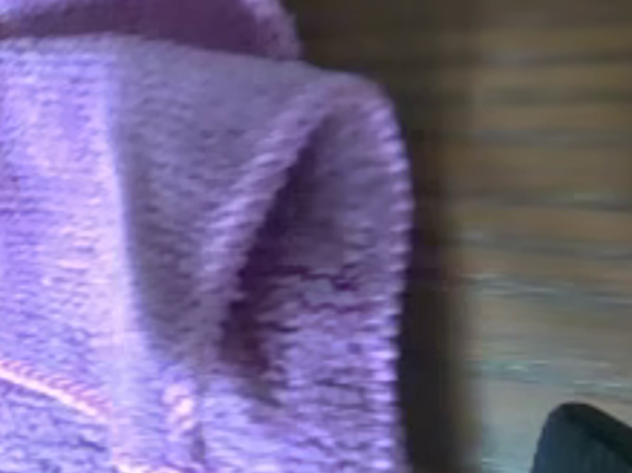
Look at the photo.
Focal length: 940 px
- Tell me which of the spot at pixel x=569, y=235 and the spot at pixel x=38, y=419 is more distant from the lens.
- It's the spot at pixel x=38, y=419.
- In three-dimensional space, how far apart are the spot at pixel x=38, y=419 and the spot at pixel x=569, y=235? A rough figure will do.
- My estimate is 9 cm.
- Measure how far the spot at pixel x=460, y=116 and the spot at pixel x=99, y=465 are from each other. A rough figure will do.
- Straight line: 8 cm.
- How far from the camera would you say the spot at pixel x=425, y=235 is? A rough figure will do.
- Looks like 14 cm.
- what is distance of the spot at pixel x=99, y=442 to the camera
A rough figure will do.
- 15 cm from the camera.
- Along the viewing direction, how far away is the spot at pixel x=460, y=116? A rough figure will do.
- That's 14 cm.
- What's the as-the-crow-flies distance from the spot at pixel x=220, y=434 to the spot at pixel x=99, y=442? A rough figure will do.
- Looks like 3 cm.
- Find the depth of the spot at pixel x=99, y=465. A rough figure will do.
- I'd estimate 15 cm.
